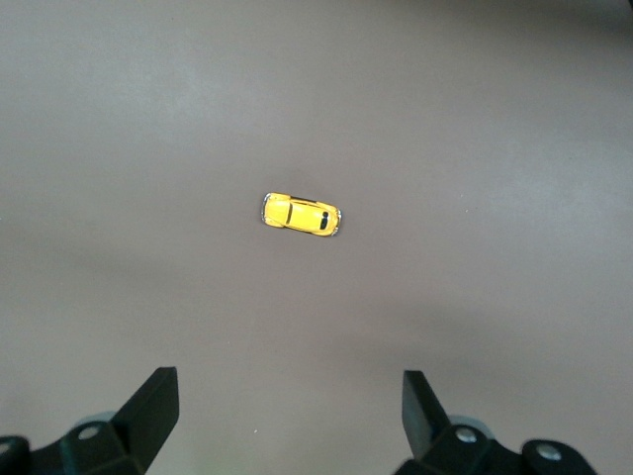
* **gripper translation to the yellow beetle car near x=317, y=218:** right: 13 mm, up: 45 mm, forward: 381 mm
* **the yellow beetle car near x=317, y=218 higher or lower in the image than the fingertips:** higher
